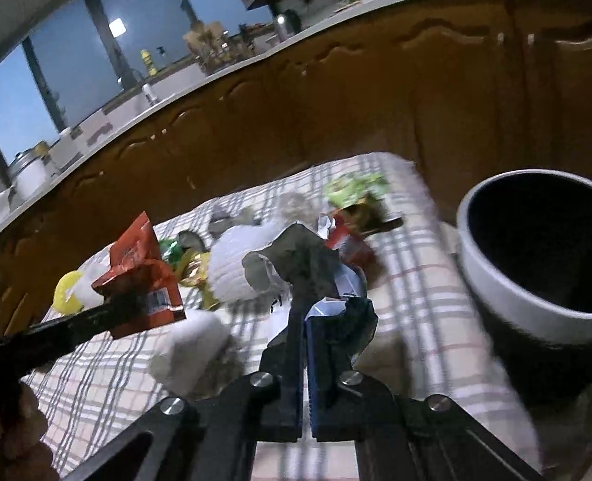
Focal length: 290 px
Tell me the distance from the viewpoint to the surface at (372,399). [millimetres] 68 millimetres or so.
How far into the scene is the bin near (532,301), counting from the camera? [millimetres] About 122 millimetres from the camera.
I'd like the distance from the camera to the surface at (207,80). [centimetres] 122.8 centimetres from the camera.
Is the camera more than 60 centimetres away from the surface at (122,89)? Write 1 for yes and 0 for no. 1
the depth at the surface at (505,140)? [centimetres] Estimated at 50.3 centimetres.
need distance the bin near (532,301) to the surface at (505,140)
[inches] It's about 22.8 inches.
